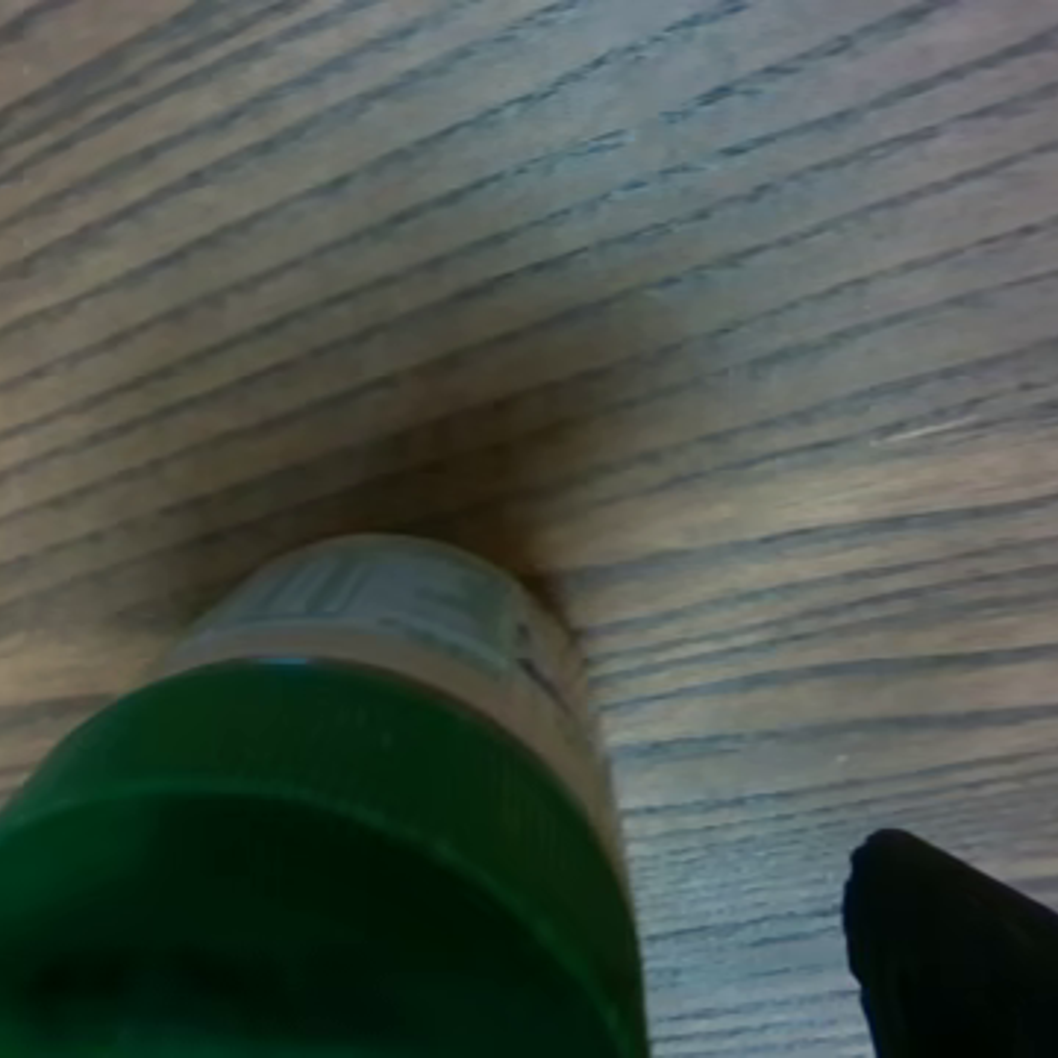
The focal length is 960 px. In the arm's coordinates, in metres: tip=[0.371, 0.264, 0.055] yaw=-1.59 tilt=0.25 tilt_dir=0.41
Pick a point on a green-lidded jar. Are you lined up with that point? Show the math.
Green-lidded jar: pixel (292, 868)
Going straight down, the gripper lands at: (431, 667)
Offset right in the picture ≈ -0.004 m
Offset up in the picture ≈ 0.016 m (measured in the arm's xy plane; from this camera angle, the point appears below the landing spot)
Picture right, in the arm's axes = (cos(yaw), sin(yaw)) = (cos(-1.59), sin(-1.59)) = (-0.019, -1.000)
Picture up, in the arm's axes = (-sin(yaw), cos(yaw)) = (1.000, -0.019)
Move = offset right × picture right + offset up × picture up = -0.004 × (-0.019, -1.000) + 0.016 × (1.000, -0.019) = (0.016, 0.004) m
New position = tip + move = (0.371, 0.264) + (0.016, 0.004) = (0.387, 0.268) m
Distance to move = √(0.016² + 0.004²) = 0.016 m
Lined up (within 0.02 m)? 0.016 < 0.02, so yes
